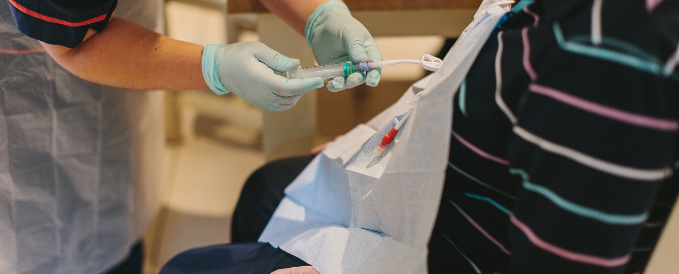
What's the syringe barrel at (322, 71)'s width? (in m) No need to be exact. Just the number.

0.02

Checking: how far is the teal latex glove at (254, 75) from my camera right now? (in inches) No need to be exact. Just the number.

21

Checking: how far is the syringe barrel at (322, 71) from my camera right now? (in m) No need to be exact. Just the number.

0.57

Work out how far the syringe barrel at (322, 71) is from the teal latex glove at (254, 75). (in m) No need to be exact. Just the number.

0.09

